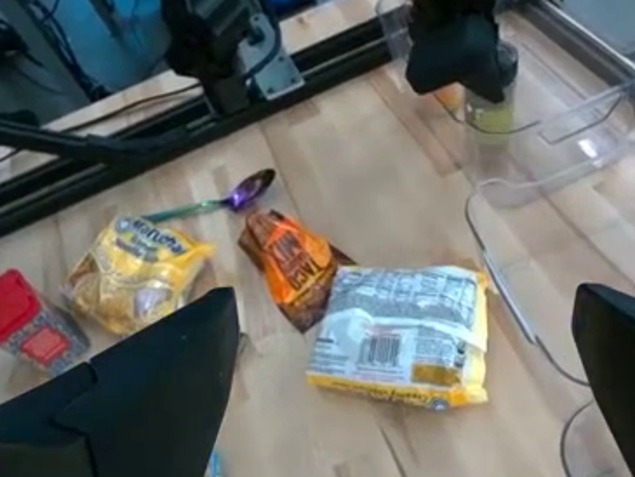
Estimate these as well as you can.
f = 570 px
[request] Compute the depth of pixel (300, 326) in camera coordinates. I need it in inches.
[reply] 19.5 in.
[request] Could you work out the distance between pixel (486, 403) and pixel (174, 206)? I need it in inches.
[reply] 15.4 in.
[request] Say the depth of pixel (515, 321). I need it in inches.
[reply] 17.4 in.
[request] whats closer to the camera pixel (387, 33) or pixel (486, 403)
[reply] Pixel (486, 403).
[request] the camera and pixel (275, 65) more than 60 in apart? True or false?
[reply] False.
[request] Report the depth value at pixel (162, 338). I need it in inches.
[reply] 3.3 in.
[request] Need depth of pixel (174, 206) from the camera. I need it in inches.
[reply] 25.0 in.
